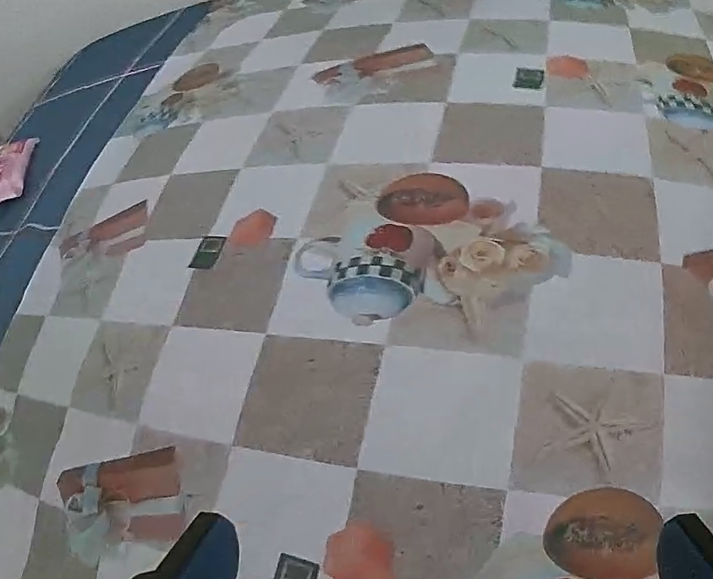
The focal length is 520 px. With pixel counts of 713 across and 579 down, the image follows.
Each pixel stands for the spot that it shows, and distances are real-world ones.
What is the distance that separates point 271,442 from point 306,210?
0.143 m

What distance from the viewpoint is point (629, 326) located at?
0.220m

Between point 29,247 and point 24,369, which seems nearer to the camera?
point 24,369

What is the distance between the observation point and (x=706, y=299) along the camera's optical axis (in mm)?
215

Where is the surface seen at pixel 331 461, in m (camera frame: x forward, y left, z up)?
(0.226, 0.012, -0.077)

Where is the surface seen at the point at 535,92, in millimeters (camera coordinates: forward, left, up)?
(325, -116, 139)

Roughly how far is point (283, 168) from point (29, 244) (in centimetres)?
26.0

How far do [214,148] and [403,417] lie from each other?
264mm

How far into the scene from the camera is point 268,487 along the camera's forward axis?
0.745ft

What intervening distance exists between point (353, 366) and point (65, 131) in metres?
0.481

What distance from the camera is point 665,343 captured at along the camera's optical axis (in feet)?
0.691

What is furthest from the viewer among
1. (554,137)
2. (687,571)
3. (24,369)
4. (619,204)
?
(24,369)

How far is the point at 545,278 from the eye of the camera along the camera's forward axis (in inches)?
9.71

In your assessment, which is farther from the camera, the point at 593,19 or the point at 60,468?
the point at 593,19

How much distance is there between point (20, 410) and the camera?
0.306 m

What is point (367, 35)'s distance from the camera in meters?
0.420

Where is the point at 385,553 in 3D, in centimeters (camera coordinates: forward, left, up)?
(19.6, -0.9, -10.9)

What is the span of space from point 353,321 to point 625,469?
0.149 m

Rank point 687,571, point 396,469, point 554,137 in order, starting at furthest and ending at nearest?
point 554,137 > point 396,469 > point 687,571

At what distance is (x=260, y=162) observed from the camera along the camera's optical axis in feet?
1.168

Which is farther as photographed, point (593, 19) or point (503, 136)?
point (593, 19)

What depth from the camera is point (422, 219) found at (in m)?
0.288

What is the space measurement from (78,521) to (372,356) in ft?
0.639
